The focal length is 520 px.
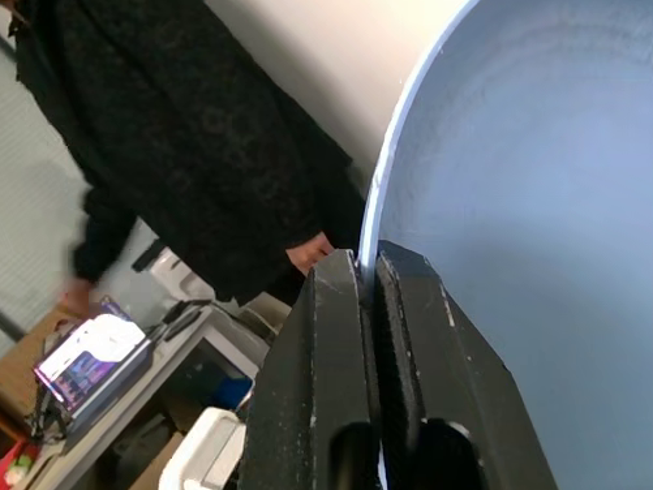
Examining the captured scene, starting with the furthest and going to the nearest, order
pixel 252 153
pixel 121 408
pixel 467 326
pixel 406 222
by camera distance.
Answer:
pixel 121 408
pixel 252 153
pixel 406 222
pixel 467 326

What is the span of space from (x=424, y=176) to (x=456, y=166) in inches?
0.45

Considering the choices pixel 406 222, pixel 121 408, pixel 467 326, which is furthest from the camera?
pixel 121 408

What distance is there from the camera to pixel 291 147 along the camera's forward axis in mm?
869

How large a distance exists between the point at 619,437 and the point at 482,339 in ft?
0.29

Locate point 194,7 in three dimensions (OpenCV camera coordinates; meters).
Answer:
(-0.227, -0.411, 0.868)

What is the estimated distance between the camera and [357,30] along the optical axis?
2.944 feet

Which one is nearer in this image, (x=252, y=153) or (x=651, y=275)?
(x=651, y=275)

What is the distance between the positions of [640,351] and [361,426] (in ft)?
0.38

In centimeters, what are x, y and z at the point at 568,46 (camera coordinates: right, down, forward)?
(6.5, -5.4, 13.8)

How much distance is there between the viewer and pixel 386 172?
94 millimetres

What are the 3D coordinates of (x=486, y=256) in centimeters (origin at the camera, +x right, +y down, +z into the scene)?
(3.9, 0.3, 12.8)

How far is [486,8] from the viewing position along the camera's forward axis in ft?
0.37

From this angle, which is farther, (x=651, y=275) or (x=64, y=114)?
(x=64, y=114)

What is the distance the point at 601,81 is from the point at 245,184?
751 mm

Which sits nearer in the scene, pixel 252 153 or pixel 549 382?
pixel 549 382

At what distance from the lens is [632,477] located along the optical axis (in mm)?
134

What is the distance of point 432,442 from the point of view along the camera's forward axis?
62 millimetres

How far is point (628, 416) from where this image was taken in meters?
0.14

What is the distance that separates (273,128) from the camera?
85.1cm

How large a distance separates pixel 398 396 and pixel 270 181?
80.1 cm

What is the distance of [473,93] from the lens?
0.410 feet

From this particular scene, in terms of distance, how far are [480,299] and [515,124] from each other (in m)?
0.05
